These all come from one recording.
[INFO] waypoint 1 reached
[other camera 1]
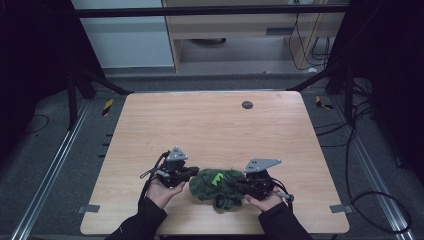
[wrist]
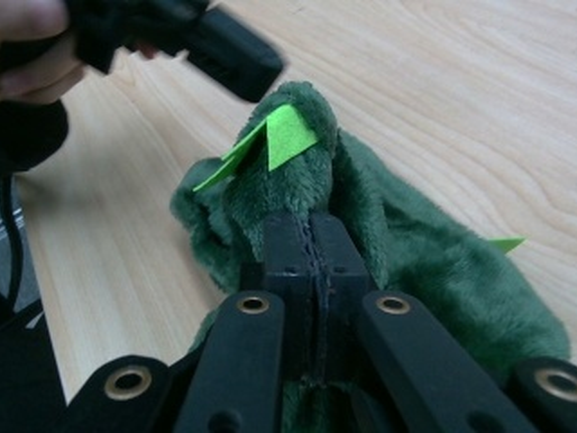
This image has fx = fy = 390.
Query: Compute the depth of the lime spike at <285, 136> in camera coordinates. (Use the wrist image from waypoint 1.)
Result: 0.125 m
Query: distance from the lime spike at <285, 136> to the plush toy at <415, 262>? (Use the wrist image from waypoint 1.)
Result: 0.055 m
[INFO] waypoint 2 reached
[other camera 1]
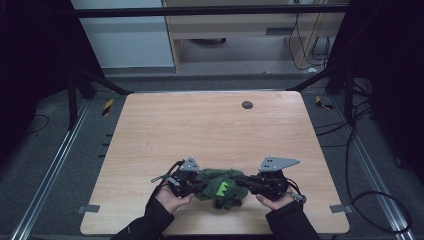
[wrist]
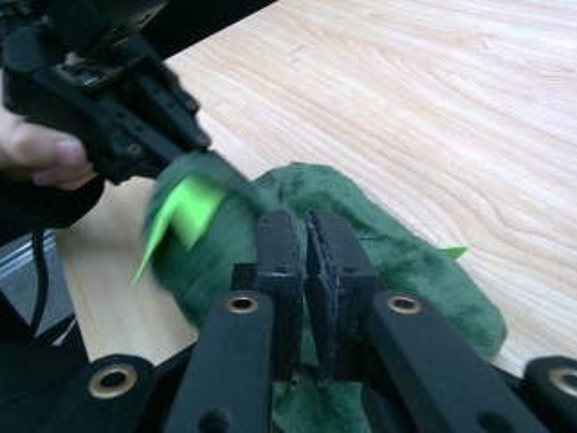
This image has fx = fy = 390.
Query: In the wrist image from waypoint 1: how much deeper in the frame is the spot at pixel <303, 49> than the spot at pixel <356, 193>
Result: 0.206 m
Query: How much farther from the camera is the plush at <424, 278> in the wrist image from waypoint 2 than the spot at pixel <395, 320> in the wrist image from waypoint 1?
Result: 0.102 m
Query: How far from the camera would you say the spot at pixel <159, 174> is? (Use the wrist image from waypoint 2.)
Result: 0.192 m
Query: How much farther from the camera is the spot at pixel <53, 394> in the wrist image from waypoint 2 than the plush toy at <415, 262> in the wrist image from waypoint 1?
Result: 0.114 m
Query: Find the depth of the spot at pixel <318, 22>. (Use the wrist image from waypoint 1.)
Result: 0.355 m
